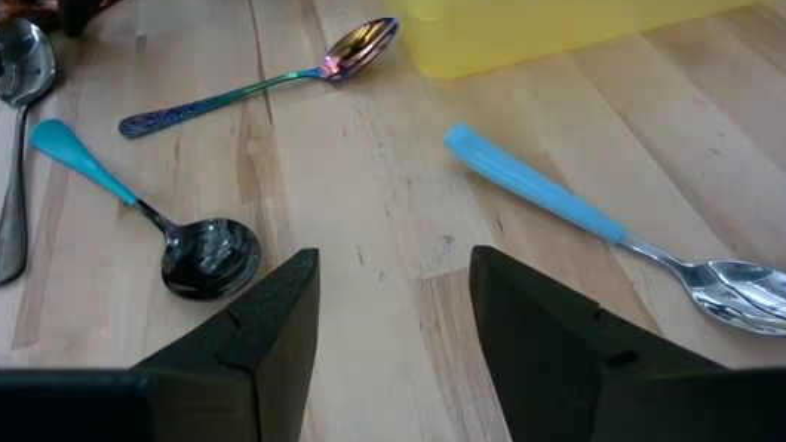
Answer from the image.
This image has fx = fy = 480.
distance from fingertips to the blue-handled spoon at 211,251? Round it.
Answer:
Estimated at 0.12 m.
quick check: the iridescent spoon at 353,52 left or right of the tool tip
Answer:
Confirmed: left.
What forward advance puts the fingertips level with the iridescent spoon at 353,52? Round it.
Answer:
Roughly 0.19 m.
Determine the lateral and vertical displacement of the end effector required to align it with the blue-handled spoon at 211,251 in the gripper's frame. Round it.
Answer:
Move 0.07 m to the left and 0.04 m down.
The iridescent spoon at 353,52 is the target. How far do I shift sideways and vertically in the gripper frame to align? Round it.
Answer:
Aligning the claw with the iridescent spoon at 353,52 in the gripper's frame takes 0.01 m to the left and 0.03 m up.
